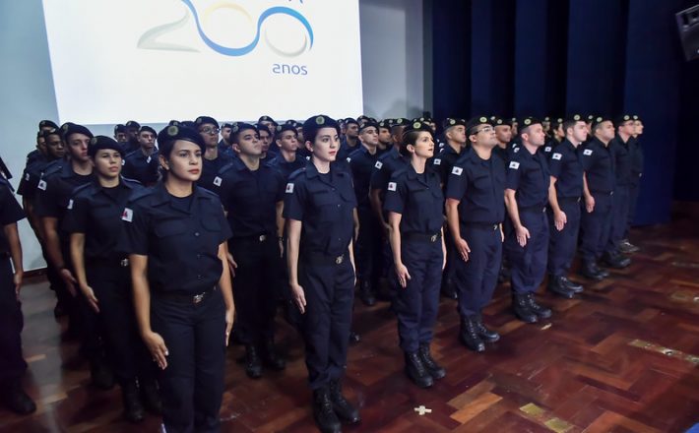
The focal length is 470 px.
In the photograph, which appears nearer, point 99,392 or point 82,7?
point 99,392

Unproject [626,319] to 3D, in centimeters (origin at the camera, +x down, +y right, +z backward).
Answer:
(75, 202, -342)

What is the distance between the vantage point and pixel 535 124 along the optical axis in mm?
3424

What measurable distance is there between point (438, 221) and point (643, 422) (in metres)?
1.36

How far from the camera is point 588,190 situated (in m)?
4.22

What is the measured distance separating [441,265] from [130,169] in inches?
111

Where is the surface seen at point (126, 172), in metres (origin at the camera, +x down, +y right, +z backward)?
(-0.37, -1.91, -4.02)

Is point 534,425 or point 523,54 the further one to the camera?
point 523,54

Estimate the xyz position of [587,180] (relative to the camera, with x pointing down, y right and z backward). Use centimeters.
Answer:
(-32, 214, -423)

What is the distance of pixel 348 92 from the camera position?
6176mm

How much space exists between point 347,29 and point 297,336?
4261mm

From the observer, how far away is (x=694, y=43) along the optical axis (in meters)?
3.32

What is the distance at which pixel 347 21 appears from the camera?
6074 mm

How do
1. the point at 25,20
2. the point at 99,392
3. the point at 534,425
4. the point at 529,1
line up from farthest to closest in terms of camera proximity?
the point at 529,1 > the point at 25,20 > the point at 99,392 > the point at 534,425

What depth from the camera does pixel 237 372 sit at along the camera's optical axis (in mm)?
2893

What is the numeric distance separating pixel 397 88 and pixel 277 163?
5.36m

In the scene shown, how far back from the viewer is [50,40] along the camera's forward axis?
13.4 ft

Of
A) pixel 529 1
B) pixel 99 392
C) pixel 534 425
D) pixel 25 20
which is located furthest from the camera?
pixel 529 1

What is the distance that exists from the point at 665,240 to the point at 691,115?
2734 mm

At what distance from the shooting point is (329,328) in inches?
89.7

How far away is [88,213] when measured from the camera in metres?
2.32

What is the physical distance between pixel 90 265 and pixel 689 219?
7.41 metres
